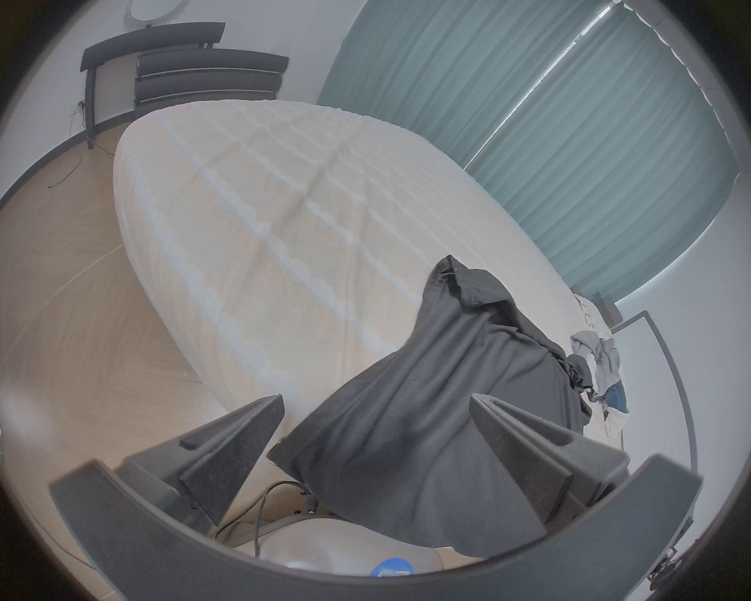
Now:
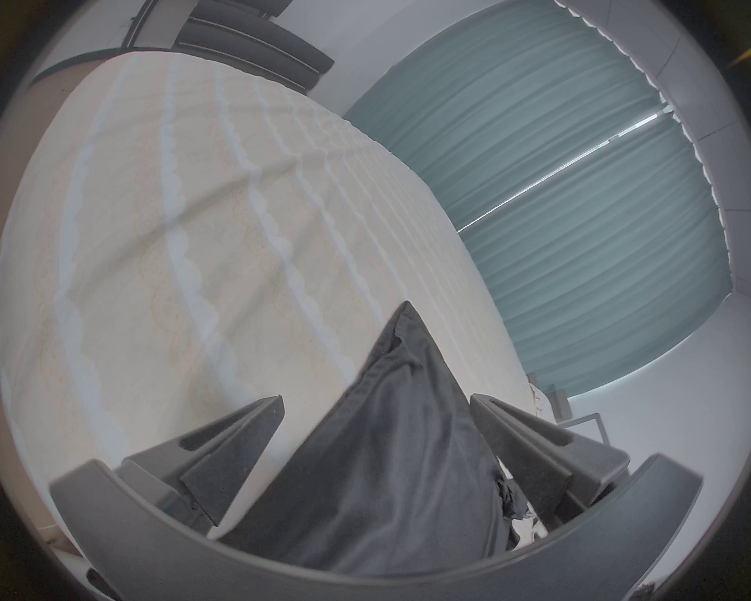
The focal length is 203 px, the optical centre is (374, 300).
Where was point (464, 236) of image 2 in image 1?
[471, 171]
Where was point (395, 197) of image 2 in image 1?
[402, 156]
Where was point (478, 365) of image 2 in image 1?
[510, 265]
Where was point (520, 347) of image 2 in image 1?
[556, 262]
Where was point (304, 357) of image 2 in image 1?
[397, 248]
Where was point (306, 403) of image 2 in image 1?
[407, 268]
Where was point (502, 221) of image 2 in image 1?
[502, 147]
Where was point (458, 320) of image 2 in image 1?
[483, 234]
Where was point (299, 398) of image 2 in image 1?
[403, 266]
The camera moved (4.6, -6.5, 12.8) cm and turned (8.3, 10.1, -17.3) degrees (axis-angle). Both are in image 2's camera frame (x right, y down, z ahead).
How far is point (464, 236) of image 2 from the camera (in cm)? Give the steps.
Match in image 1: (471, 171)
Lens distortion: too large to triangulate
Depth by eye ≈ 141.6 cm
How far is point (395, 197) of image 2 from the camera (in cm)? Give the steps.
Match in image 1: (402, 156)
Lens distortion: too large to triangulate
Depth by eye ≈ 46.4 cm
